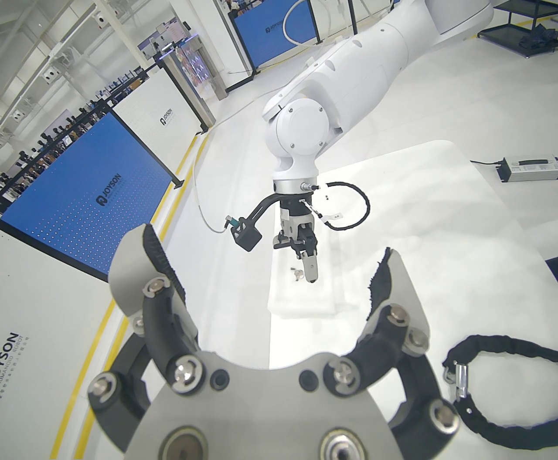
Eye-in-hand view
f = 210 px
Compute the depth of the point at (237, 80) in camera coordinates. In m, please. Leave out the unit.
4.45

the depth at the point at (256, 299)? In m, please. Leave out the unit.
1.30

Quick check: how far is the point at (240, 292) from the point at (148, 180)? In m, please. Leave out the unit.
1.84

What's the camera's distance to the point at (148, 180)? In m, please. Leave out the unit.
2.36

